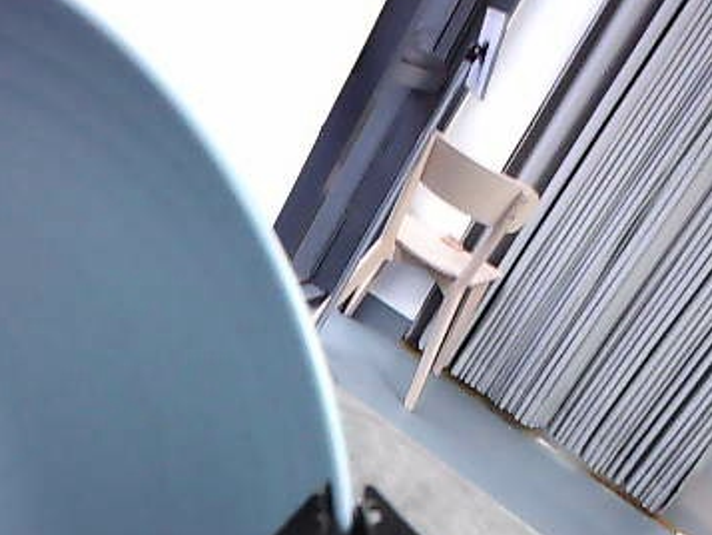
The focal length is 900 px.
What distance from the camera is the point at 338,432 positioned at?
0.132m

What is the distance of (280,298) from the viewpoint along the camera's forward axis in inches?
5.47

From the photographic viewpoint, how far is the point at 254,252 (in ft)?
0.473

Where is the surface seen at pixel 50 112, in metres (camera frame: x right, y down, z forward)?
(-0.053, -0.027, 0.158)

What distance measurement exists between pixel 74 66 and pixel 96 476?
7.3cm

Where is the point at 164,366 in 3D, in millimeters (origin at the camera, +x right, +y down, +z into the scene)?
(-34, 17, 159)

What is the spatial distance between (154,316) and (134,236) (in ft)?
0.047

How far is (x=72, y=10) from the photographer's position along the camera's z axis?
0.144 m

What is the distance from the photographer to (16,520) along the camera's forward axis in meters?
0.170

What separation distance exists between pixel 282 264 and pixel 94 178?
0.045 metres

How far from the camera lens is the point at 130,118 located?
153 mm

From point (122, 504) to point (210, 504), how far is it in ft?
0.064

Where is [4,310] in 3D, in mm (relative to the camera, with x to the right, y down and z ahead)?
(-65, 8, 169)

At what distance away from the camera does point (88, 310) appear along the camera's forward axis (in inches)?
6.44

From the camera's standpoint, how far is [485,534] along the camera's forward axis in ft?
2.624

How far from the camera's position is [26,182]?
0.163 meters

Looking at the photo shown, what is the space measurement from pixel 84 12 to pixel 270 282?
0.164 ft
